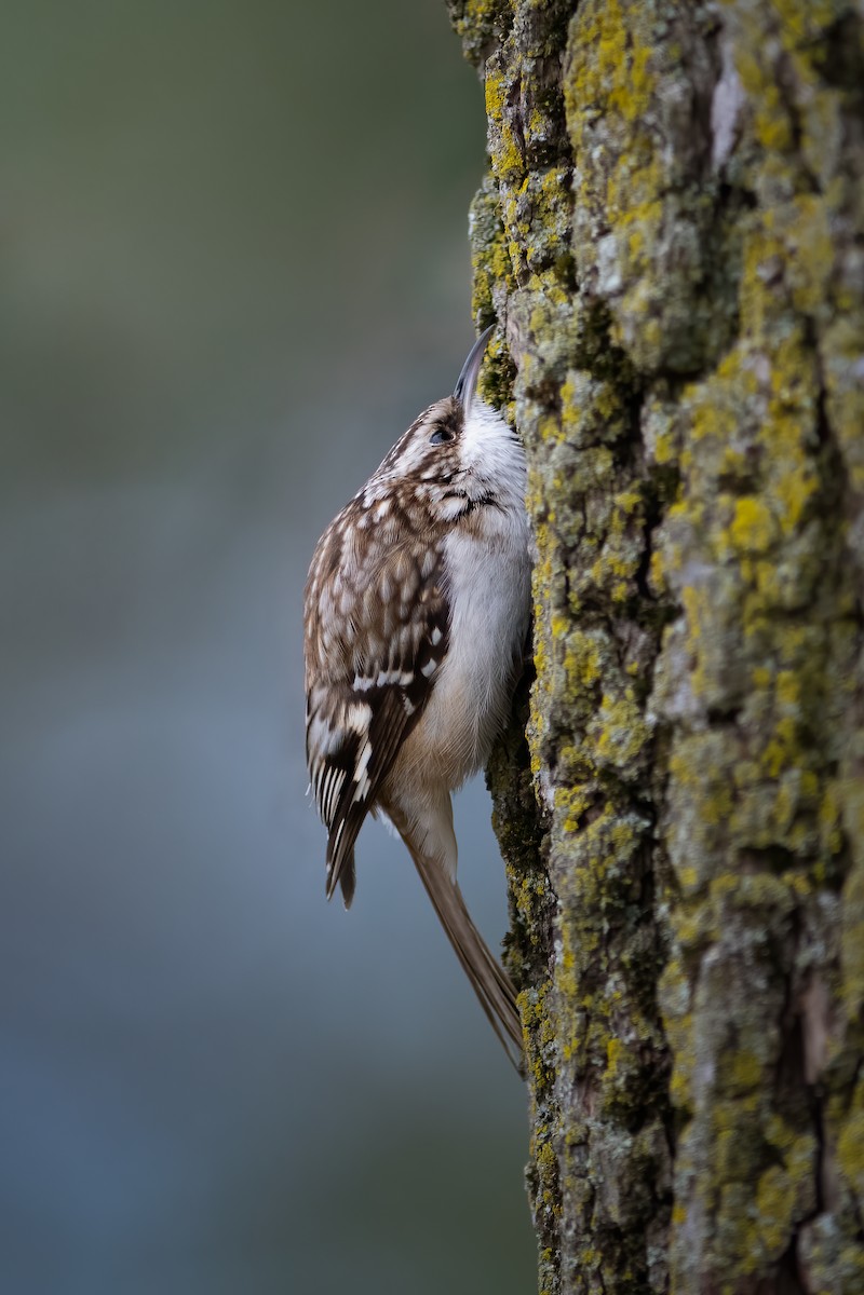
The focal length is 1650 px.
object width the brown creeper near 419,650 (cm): 3.6
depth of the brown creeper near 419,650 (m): 0.274
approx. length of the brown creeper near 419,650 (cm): 11.8
